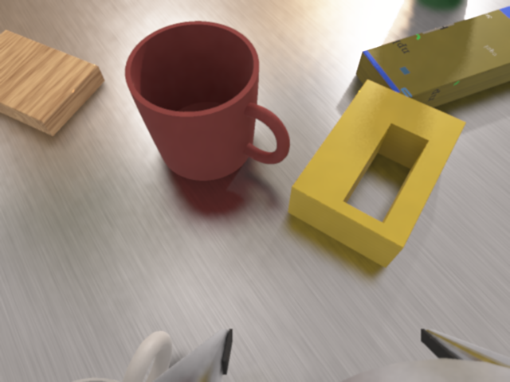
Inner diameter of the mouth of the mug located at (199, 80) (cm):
8.7
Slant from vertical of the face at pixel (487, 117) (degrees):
90
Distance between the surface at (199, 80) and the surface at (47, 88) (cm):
14.1
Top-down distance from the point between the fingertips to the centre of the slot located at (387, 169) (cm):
14.6
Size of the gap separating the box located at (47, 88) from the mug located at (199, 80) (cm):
8.3
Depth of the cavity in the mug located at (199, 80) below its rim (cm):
8.1
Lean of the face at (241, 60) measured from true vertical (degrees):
2
